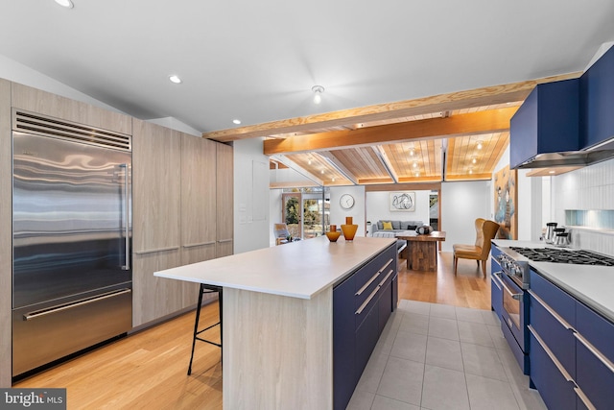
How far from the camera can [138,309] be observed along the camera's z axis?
109 inches

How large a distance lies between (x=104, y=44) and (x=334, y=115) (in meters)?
2.08

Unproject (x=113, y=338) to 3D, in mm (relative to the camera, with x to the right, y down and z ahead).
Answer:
(-1870, 1290, 2664)

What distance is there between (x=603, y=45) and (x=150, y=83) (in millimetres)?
3522

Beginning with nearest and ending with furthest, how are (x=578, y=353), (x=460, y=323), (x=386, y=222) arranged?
(x=578, y=353) → (x=460, y=323) → (x=386, y=222)

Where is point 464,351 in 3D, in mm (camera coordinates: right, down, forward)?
(1386, 1289, 2418)

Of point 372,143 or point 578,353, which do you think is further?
point 372,143

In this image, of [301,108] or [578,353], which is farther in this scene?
[301,108]

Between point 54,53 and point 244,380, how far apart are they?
9.22 feet

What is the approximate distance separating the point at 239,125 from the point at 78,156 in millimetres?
1741

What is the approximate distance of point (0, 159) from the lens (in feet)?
6.15

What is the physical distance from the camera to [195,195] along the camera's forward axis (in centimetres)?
340

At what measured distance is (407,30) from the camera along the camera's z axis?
182 centimetres

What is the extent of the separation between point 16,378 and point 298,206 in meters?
8.90

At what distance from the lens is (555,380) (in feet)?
4.74

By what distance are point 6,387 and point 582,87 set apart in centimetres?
440

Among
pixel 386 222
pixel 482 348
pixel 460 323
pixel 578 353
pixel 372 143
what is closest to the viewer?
pixel 578 353

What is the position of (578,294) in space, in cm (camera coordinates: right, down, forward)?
(121, 40, 122)

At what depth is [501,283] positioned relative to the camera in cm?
251

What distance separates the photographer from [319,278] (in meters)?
1.45

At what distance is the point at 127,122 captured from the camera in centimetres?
268

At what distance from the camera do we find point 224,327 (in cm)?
162

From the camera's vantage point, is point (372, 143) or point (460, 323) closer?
point (460, 323)
